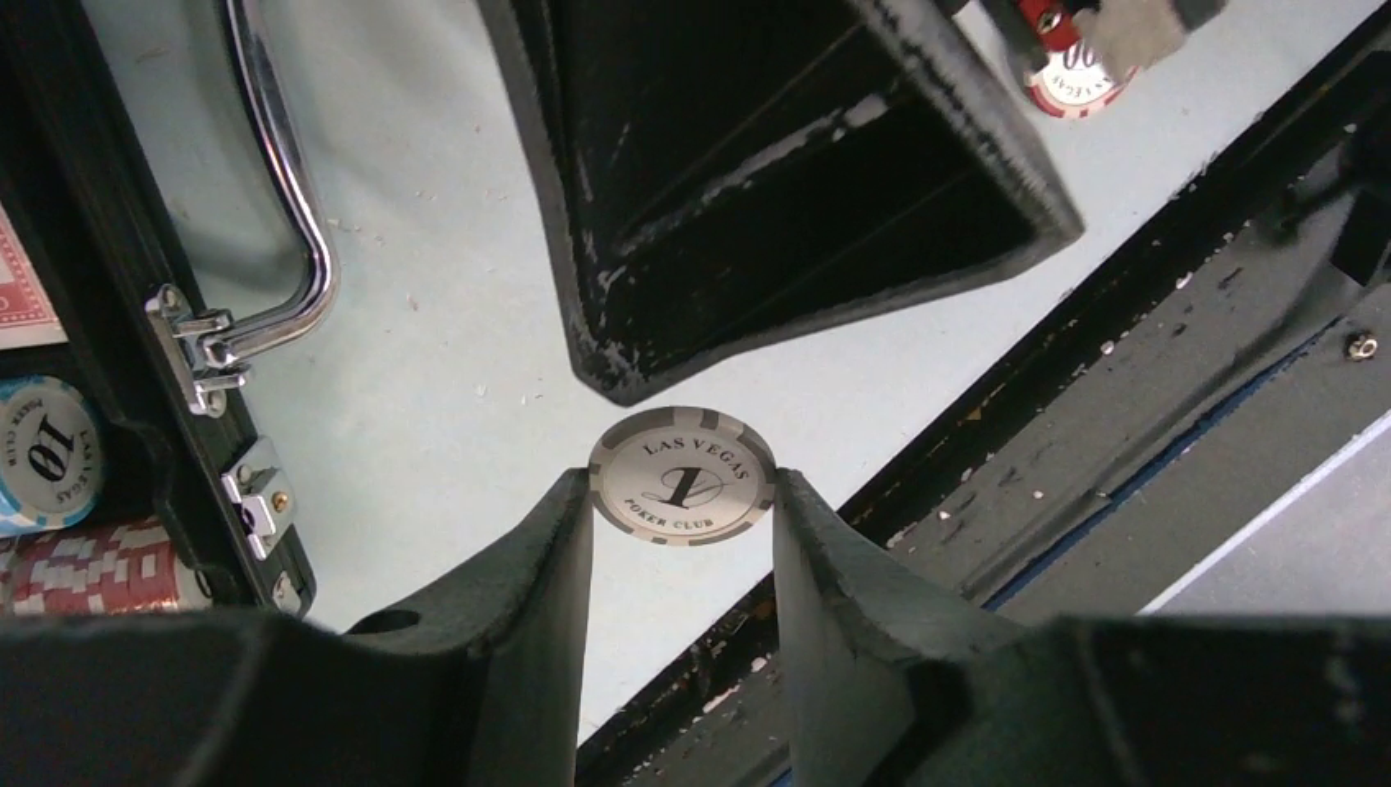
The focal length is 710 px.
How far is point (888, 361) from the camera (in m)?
0.242
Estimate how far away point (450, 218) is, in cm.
20.0
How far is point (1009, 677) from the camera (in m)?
0.035
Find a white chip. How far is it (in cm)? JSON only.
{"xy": [683, 473], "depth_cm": 14.5}
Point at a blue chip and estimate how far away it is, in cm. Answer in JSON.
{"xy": [40, 451], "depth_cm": 17.6}
